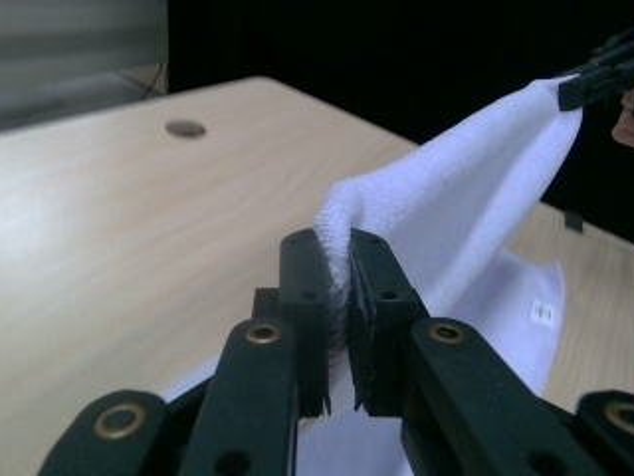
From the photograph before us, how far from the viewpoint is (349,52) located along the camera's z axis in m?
1.27

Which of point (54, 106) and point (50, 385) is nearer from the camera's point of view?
point (50, 385)

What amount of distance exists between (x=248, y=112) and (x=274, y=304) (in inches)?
21.67

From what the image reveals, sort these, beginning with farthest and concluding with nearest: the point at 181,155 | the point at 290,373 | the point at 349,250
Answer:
the point at 181,155
the point at 349,250
the point at 290,373

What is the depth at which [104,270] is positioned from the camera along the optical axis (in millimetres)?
311

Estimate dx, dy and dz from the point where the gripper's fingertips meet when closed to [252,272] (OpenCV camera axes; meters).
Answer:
(-0.055, 0.021, 0.235)

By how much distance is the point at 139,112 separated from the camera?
52.4 cm

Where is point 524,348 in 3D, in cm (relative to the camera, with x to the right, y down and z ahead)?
(16.4, 8.8, 35.2)

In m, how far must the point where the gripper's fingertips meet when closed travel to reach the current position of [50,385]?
0.21

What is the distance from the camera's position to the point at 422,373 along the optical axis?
6.5 cm

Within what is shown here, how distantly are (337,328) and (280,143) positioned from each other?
47.2 cm

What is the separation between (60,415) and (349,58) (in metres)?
1.24

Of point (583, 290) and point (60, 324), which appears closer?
point (60, 324)

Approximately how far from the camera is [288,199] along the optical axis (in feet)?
1.46

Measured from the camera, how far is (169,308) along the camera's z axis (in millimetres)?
299

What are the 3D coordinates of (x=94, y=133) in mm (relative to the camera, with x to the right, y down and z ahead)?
(-246, -115, 457)

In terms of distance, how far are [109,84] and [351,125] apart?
189.0 centimetres

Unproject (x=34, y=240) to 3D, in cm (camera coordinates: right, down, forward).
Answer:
(-21.8, 0.2, 31.6)

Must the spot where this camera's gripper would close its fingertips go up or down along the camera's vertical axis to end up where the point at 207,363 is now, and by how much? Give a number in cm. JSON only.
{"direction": "down", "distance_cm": 7.3}

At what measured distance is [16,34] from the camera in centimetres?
130.1

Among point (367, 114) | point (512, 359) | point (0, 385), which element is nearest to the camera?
point (0, 385)

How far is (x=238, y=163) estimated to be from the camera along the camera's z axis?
48.0 cm

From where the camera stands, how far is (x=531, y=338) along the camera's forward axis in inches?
14.34

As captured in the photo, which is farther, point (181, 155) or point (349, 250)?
point (181, 155)

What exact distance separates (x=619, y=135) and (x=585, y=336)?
0.596 ft

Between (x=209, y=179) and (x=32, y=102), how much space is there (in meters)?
1.79

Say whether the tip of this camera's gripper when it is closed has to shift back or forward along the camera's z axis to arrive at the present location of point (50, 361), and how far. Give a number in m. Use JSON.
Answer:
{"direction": "forward", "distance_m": 0.132}
